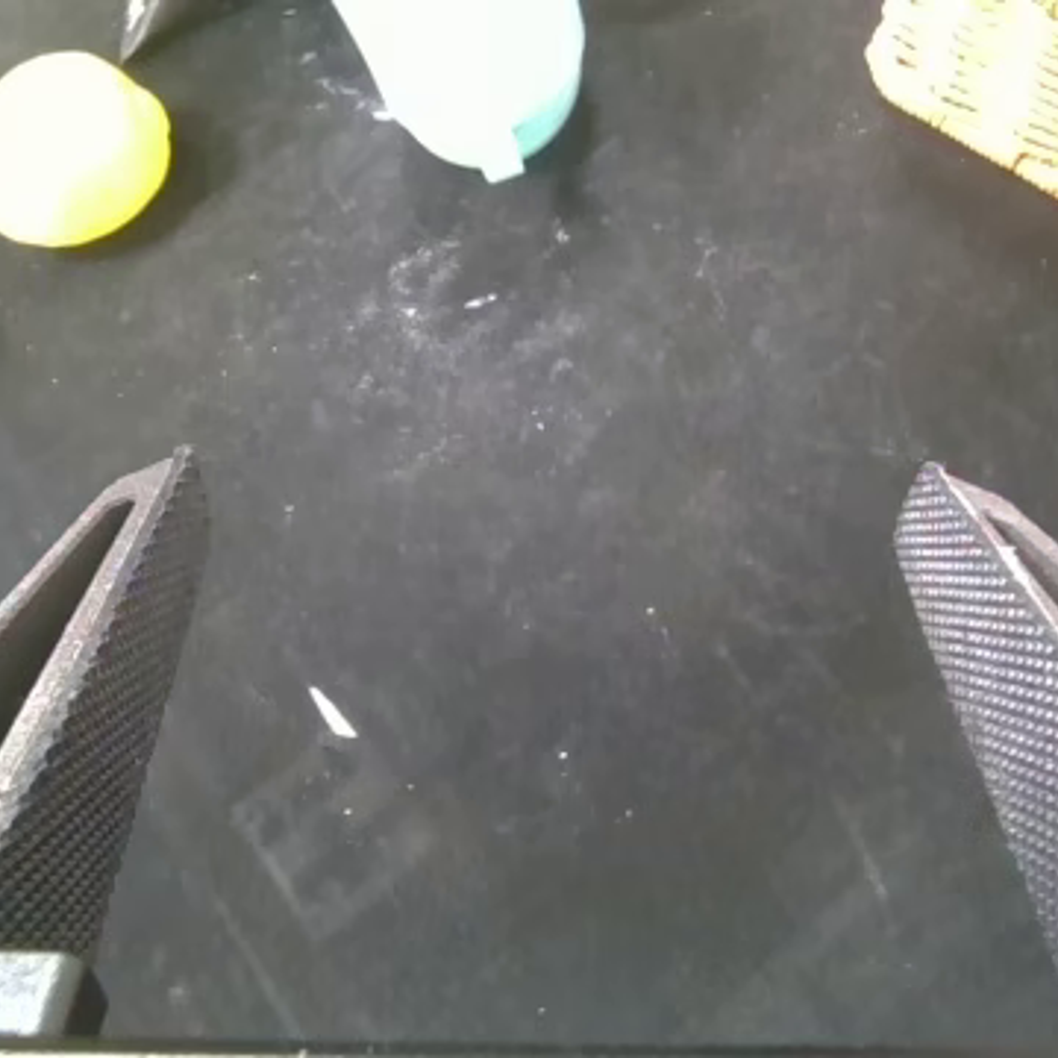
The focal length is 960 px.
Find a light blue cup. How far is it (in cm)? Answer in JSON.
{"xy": [471, 60], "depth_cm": 30.3}
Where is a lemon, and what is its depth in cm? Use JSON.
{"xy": [66, 148], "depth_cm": 36.2}
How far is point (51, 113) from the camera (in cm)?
36.2
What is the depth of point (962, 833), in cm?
24.1
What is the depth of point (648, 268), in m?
0.321
